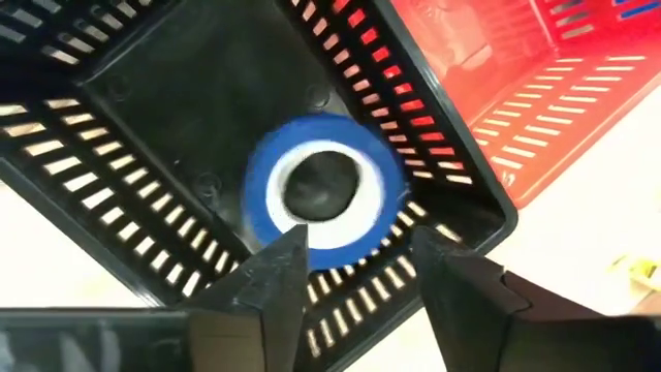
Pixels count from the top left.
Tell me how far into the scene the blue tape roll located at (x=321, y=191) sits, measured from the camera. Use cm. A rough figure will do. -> Close to 15 centimeters.
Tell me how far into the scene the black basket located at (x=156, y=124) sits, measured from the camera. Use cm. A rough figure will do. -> Close to 14 centimeters.
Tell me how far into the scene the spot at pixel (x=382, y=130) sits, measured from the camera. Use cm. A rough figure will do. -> Close to 15 centimeters.
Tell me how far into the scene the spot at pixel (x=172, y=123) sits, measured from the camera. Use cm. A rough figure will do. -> Close to 14 centimeters.
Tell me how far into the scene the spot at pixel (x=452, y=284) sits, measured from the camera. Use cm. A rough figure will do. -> Close to 8 centimeters.
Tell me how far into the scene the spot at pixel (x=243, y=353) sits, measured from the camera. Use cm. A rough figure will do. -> Close to 5 centimeters.
